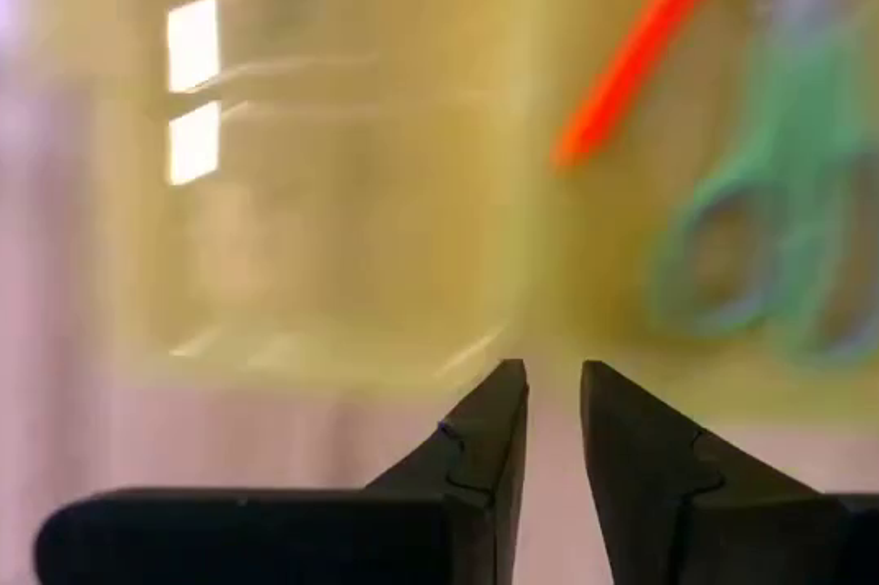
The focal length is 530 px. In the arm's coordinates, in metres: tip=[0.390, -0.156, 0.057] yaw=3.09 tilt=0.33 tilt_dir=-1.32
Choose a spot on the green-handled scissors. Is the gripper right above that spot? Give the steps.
Green-handled scissors: at (814, 143)
Spot straight below the gripper: (565, 347)
Error right in the picture ≈ 0.074 m
Error up in the picture ≈ 0.061 m
Picture right, in the arm's axes = (cos(yaw), sin(yaw)) = (cos(3.09), sin(3.09)) = (-0.999, 0.052)
Picture up, in the arm's axes = (-sin(yaw), cos(yaw)) = (-0.052, -0.999)
Move = error right · picture right + error up · picture up = 0.074 · (-0.999, 0.052) + 0.061 · (-0.052, -0.999) = (-0.077, -0.057) m
Target = tip + move = (0.390, -0.156) + (-0.077, -0.057) = (0.313, -0.213) m
Distance to move = √((-0.077)² + (-0.057)²) = 0.096 m
Lined up (within 0.02 m)? 0.096 ≥ 0.02, so no
